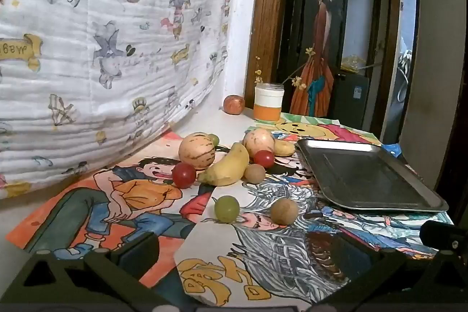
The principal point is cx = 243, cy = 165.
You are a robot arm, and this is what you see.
x, y, z in m of the green grape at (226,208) relative to the camera (x right, y down, z forward)? -0.017, 0.039, 0.261
